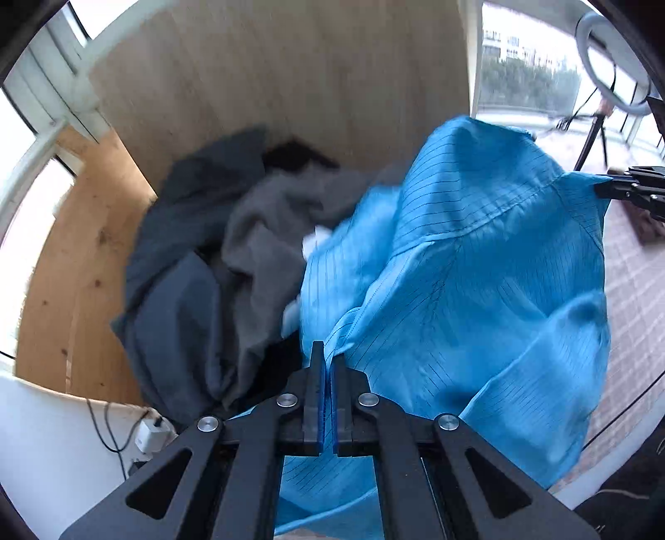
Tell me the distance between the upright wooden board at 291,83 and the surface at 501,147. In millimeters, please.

About 274 mm, straight-line.

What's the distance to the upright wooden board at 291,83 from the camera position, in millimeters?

About 260 mm.

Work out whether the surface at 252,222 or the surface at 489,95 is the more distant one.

The surface at 489,95.

